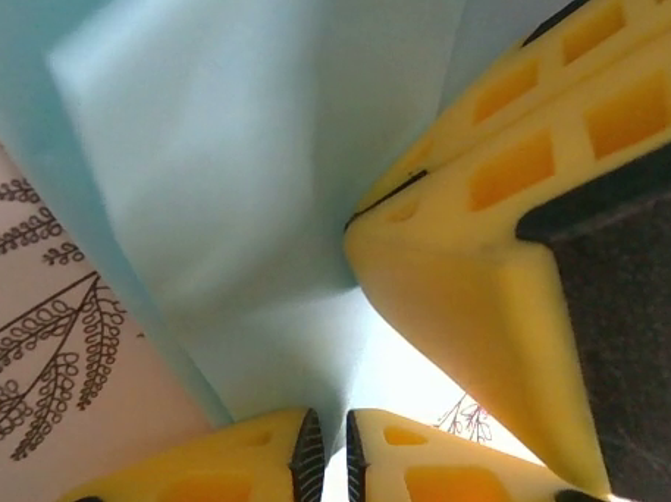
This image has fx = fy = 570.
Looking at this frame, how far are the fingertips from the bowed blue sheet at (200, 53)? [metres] 0.062
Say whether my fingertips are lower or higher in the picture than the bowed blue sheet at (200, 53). lower
